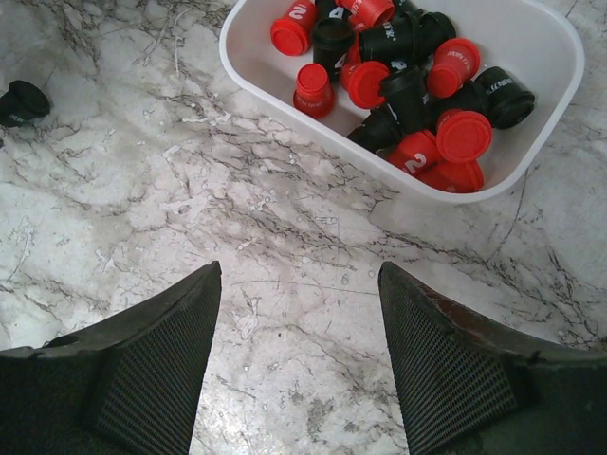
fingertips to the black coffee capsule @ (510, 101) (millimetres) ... 235
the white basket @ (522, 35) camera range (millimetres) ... 278
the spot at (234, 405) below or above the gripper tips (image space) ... below
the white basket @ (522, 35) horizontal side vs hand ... right
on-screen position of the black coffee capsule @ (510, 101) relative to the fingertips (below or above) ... above
